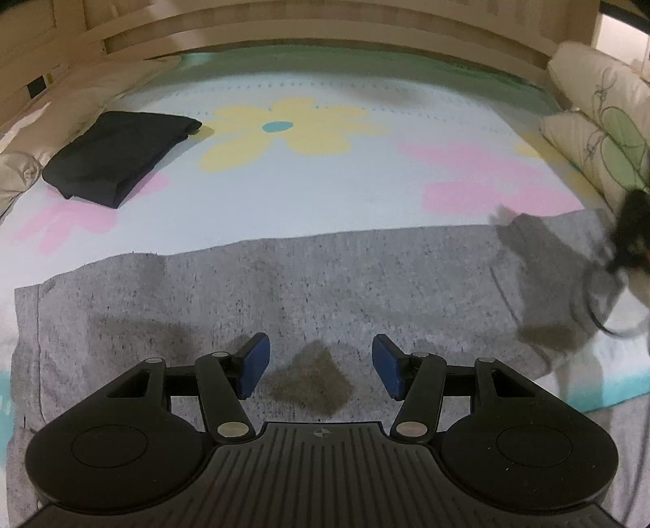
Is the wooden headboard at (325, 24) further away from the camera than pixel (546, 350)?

Yes.

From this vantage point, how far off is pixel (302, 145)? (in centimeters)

Roughly 40.6 centimeters.

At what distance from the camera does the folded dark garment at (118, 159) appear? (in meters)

Roughly 0.349 meters.

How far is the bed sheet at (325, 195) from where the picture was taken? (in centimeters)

Roughly 33.6 centimeters.

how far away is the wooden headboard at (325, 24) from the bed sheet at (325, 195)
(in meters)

Roughly 0.786 meters.

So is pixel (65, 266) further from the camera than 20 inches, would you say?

No.

